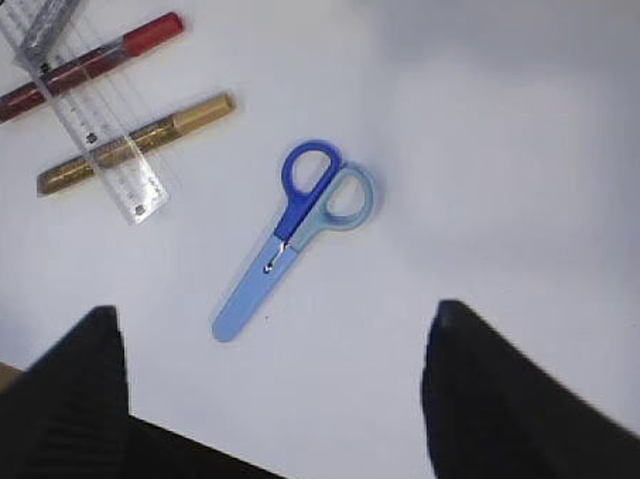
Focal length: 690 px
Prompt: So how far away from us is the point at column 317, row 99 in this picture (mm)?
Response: ~366 mm

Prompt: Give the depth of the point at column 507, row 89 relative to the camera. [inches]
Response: ~13.5 in

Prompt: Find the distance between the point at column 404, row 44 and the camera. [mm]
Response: ~351 mm

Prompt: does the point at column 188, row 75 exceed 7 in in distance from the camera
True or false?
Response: true

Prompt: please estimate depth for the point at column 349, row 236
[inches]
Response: ~14.6 in

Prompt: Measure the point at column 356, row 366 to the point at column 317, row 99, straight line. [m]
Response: ~0.143 m

